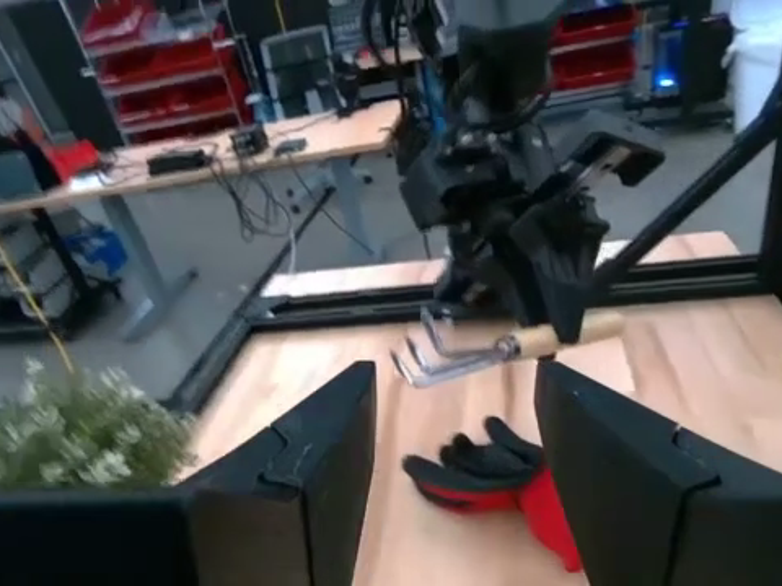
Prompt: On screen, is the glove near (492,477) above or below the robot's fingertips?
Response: Below.

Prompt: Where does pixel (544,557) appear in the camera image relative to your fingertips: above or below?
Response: Below.

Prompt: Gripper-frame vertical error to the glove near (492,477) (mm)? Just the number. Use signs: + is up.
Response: -244

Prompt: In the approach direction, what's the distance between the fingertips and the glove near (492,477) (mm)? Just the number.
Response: 277

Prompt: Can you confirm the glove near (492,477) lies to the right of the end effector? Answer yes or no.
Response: Yes.

